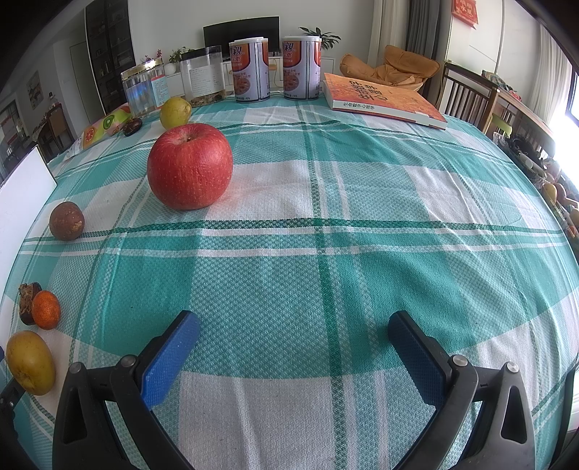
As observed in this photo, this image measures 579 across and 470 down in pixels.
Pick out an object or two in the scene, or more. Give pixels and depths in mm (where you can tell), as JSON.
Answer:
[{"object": "sweet potato", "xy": [67, 220]}, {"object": "orange book", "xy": [383, 99], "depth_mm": 275}, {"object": "red apple", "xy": [189, 166], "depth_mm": 122}]

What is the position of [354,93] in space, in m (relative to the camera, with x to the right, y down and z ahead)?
(0.097, -0.245, 0.279)

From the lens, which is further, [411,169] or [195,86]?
[195,86]

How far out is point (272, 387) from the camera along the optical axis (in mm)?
90

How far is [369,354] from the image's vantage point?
0.10m

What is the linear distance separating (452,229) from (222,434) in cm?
20.7

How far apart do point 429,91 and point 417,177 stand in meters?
2.30

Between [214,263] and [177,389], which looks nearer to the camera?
[177,389]

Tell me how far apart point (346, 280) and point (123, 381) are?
0.386ft

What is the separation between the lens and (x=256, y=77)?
0.28 metres

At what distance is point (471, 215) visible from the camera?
15.6 centimetres

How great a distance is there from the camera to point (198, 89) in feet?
0.99

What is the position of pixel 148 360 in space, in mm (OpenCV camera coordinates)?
(-53, 41, 62)

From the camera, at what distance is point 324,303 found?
0.382 feet

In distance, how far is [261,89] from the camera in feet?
1.00

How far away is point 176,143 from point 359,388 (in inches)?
7.05

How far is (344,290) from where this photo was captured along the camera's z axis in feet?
0.39
